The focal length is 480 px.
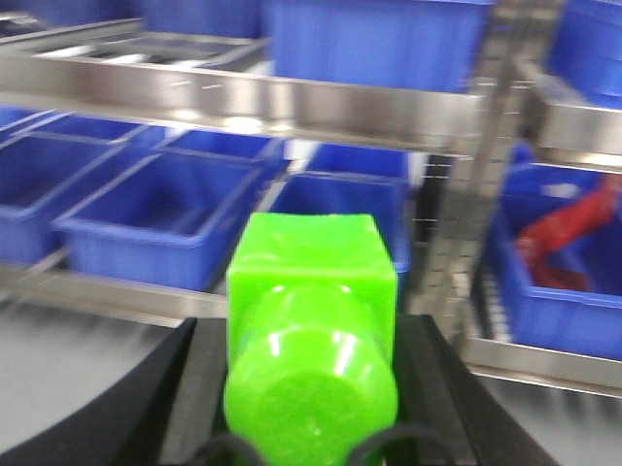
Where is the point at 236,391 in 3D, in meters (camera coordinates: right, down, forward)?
(-0.011, 0.034, 0.090)

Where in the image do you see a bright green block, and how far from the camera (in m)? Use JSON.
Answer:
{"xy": [311, 292], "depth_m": 0.099}

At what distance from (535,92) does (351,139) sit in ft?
1.052

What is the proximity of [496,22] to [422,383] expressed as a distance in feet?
2.796

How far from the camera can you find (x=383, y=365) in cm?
9.2

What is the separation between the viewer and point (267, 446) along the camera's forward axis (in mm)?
92

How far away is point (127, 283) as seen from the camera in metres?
1.188

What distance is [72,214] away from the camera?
118.0 centimetres

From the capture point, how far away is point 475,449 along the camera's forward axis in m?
0.075

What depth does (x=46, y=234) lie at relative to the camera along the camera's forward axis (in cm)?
124.7

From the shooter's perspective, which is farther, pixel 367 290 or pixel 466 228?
pixel 466 228

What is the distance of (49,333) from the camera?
1.590 metres

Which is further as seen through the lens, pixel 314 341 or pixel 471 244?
pixel 471 244

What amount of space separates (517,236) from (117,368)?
1256 millimetres

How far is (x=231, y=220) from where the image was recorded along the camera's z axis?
4.187 feet

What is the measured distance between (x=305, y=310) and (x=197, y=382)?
30 millimetres

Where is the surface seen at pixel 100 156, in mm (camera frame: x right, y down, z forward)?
(-648, -181, 1593)
